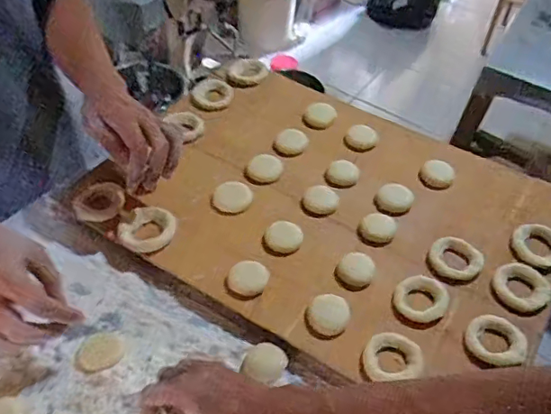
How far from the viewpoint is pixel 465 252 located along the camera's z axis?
64.2cm

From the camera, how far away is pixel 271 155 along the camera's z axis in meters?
0.744

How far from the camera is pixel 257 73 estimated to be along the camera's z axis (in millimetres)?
869

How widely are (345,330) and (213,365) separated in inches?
6.43

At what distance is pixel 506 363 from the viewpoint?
1.788ft

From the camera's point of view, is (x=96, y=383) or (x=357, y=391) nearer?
(x=357, y=391)

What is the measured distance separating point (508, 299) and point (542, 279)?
5.6 cm

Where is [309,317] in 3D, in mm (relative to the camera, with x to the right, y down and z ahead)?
(38, 124, 570)

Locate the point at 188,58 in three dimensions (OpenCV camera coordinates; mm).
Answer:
(-369, -631, 2260)

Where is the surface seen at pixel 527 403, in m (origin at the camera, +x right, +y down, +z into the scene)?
(0.197, 0.154, 0.392)

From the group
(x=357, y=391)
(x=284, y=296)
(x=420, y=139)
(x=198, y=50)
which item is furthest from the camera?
(x=198, y=50)

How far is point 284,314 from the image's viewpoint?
57.7cm

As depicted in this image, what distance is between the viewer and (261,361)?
55.8 cm

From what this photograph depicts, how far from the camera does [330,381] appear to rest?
546 mm

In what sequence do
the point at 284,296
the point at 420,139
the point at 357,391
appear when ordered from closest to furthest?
the point at 357,391 < the point at 284,296 < the point at 420,139

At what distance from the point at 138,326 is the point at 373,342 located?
26.4cm

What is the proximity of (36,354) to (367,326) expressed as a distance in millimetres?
362

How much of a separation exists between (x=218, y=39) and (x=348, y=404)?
78.44 inches

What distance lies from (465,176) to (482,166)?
4.0cm

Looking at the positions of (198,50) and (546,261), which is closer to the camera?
(546,261)

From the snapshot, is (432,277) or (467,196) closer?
(432,277)

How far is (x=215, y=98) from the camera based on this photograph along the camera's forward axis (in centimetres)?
82.9

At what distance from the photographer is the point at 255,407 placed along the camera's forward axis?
425 millimetres
